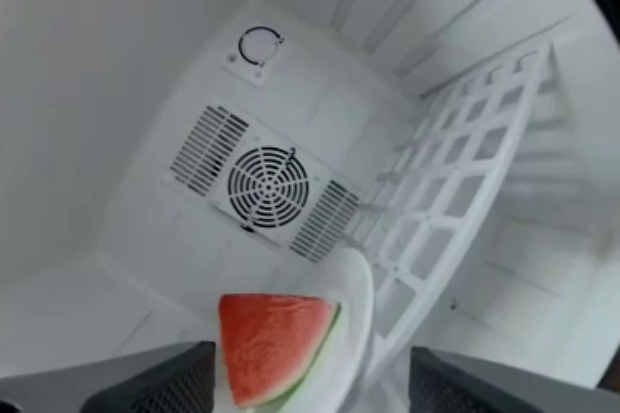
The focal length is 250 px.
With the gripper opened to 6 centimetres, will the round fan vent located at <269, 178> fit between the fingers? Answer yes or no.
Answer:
no
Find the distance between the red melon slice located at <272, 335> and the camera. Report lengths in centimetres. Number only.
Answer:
14.8
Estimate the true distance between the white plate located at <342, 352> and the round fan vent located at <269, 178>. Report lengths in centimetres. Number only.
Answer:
18.0
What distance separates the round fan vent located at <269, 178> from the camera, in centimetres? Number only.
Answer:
24.9
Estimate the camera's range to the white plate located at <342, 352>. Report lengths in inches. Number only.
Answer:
5.0
